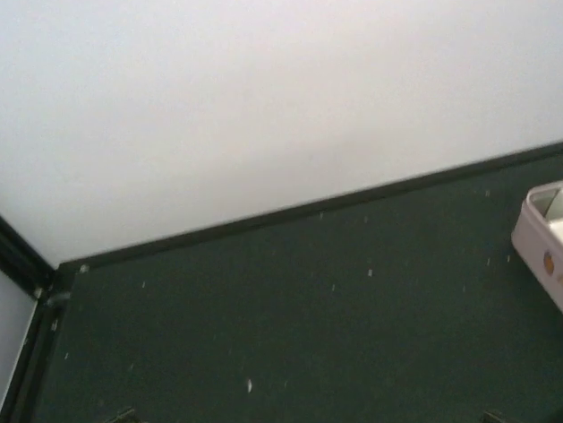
**Question:** Can you see whether the surface at [549, 247] or the surface at [539, 34] is farther from the camera? Answer in a sentence.
**Answer:** The surface at [539, 34] sits farther back.

**Question:** Which of the surface at [121, 298] or the surface at [380, 408] is the shorter distance from the camera? Answer in a sentence.
**Answer:** The surface at [380, 408] is the nearer one.

**Question:** Check whether the distance from the camera to the surface at [368, 315] exceeds 0.5 m. (Y/N)
**Answer:** N

**Question:** How far away does the surface at [204, 23] sit from the point where this was shot? (Unit: m) Tell me briefly.
**Answer:** 0.331 m from the camera.

**Question:** Find the distance between the surface at [423, 123] and the camera. (Unit: m) Answer in a sentence.
**Answer:** The depth is 0.435 m.

**Question:** what is distance between the surface at [539, 34] and the surface at [368, 315]
(Unit: m) Tell me briefly.
**Answer:** approx 0.333 m

**Question:** Based on this photo, what's the distance between the surface at [380, 408] and the surface at [549, 247]? (Unit: m) Tell me briefly.
**Answer:** Straight line: 0.195 m.

